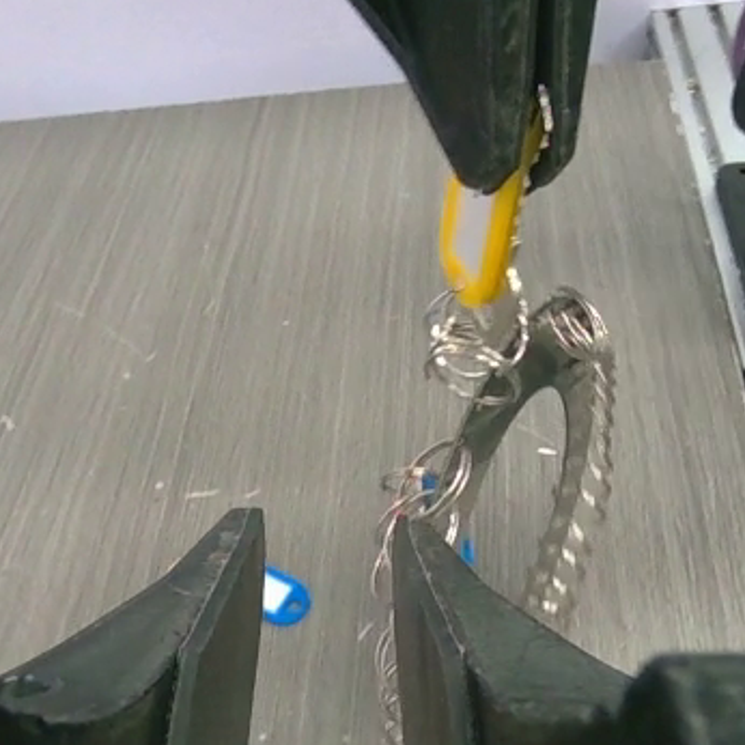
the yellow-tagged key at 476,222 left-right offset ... Right by 29 millimeters.
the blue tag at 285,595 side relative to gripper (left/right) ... Left.
